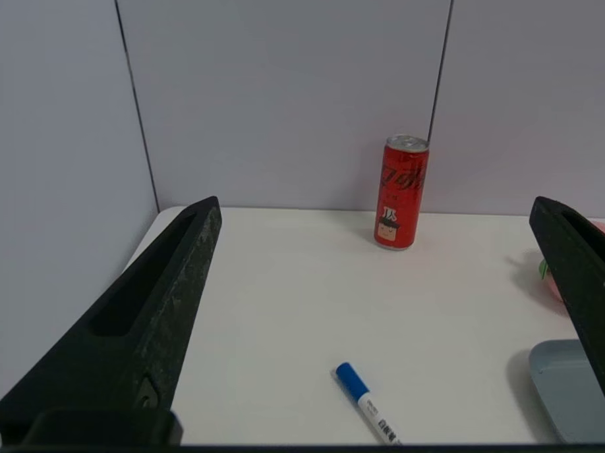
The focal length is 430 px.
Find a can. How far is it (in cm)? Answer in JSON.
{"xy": [403, 160], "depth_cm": 51.2}
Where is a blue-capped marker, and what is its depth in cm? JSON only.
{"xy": [350, 381], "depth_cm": 38.6}
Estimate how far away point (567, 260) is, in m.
0.105
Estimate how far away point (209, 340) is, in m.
0.441
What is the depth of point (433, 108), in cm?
59.2
